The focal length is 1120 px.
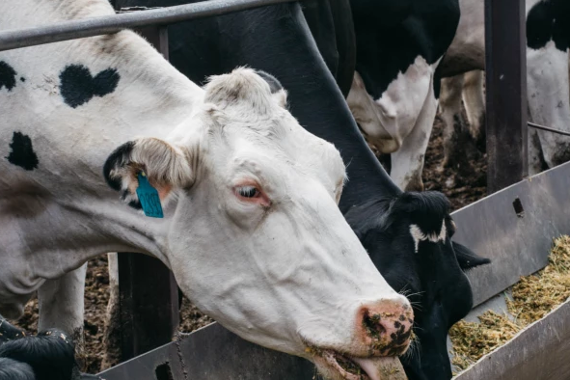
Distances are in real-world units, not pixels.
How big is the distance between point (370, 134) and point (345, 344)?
11.8 feet

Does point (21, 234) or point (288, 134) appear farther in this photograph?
point (21, 234)

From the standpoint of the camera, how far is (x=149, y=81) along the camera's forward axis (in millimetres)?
3489

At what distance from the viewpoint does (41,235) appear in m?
3.90

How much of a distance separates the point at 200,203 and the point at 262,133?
28 cm

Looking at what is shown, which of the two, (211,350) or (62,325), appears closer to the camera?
(211,350)

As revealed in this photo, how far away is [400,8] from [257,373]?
9.93 ft

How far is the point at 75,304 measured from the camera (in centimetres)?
454

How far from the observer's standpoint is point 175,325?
3.95 m

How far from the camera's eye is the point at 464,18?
7.12 metres

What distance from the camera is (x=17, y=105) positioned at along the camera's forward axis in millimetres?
3691

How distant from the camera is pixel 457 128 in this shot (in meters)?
8.25

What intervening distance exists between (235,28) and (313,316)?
160 cm

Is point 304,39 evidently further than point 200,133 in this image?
Yes

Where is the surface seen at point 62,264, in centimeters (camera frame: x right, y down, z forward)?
(-78, 26, 394)

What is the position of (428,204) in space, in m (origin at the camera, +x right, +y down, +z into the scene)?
(0.48, 0.05, 3.75)

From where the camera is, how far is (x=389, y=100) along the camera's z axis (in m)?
6.40

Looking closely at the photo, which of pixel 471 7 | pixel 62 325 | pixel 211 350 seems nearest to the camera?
pixel 211 350

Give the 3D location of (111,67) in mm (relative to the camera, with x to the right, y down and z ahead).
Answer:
(-548, -385, 3548)

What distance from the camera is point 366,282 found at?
3.07 metres

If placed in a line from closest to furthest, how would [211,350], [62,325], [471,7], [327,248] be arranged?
1. [327,248]
2. [211,350]
3. [62,325]
4. [471,7]

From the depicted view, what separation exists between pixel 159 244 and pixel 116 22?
0.68 meters

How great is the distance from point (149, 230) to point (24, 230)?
2.27ft
